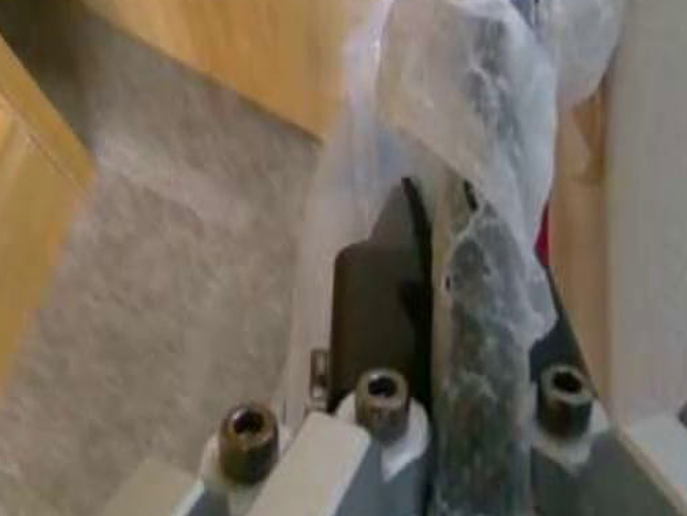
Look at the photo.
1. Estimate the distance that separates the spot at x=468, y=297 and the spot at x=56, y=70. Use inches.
15.2 in
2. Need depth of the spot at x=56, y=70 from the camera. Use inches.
16.6 in
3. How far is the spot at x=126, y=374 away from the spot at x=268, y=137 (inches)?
5.3 in
